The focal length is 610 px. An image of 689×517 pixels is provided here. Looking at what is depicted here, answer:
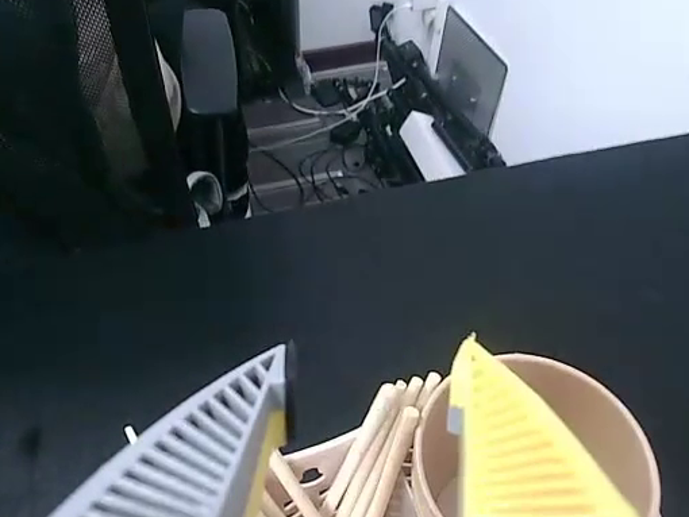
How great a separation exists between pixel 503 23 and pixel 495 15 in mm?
27

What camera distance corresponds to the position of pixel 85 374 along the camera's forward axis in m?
0.421

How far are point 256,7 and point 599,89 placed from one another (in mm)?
867

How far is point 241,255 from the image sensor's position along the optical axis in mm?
487

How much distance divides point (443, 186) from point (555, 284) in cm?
12.6

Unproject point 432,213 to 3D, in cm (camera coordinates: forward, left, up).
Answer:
(51.6, -7.4, 3.7)

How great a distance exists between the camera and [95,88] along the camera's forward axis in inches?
20.12

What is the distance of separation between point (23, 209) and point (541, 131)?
2.703 feet

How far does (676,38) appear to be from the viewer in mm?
761

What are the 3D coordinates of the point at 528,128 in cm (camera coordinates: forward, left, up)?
(108.9, -32.3, 22.8)

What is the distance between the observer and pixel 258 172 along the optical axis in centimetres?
141.9

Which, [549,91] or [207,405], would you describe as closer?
[207,405]

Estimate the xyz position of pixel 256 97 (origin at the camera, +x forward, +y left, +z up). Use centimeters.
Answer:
(151.2, 22.0, 39.9)

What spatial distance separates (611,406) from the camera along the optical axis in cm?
21.2

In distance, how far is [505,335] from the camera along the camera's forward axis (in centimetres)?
44.6

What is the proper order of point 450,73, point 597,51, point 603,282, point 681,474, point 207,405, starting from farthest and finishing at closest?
point 450,73, point 597,51, point 603,282, point 681,474, point 207,405

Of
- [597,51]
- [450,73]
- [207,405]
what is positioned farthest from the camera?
[450,73]

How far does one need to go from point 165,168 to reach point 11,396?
298 mm

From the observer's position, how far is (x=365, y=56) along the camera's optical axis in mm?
1532

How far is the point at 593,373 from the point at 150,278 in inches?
12.97

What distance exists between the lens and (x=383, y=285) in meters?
0.471

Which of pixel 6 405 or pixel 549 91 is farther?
pixel 549 91

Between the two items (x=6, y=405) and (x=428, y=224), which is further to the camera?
(x=428, y=224)
